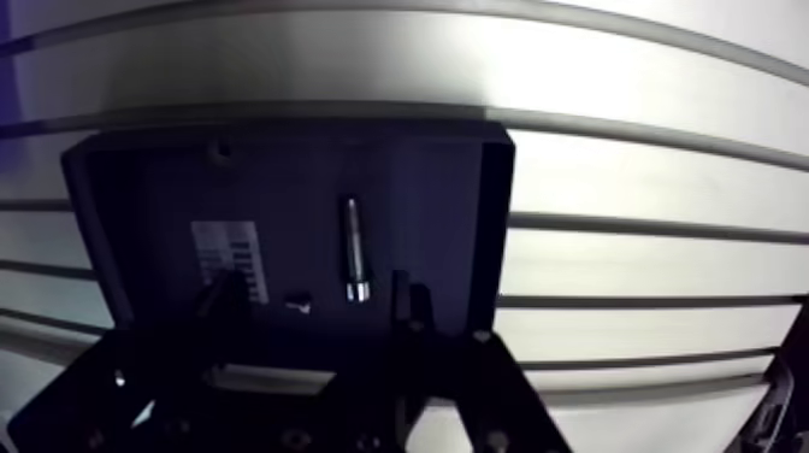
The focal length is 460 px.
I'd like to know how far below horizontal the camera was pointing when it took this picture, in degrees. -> 62
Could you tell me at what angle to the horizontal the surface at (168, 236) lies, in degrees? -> 0
